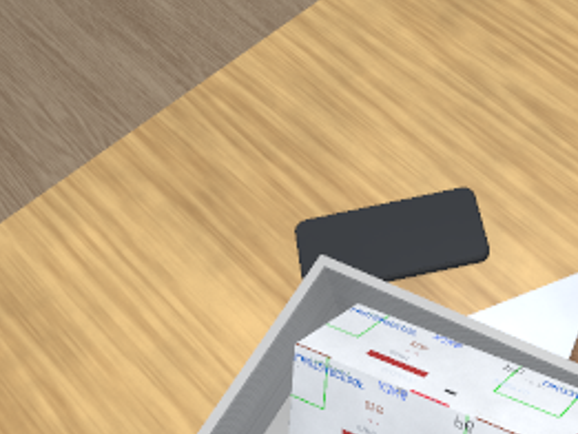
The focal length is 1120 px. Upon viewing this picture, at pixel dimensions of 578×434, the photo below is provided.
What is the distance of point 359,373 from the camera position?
0.662m

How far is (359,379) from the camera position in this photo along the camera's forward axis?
663 millimetres

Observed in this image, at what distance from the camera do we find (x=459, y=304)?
831 millimetres

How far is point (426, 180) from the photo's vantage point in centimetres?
90.3

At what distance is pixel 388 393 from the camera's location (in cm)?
65.3

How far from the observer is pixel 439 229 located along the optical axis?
86.3 centimetres
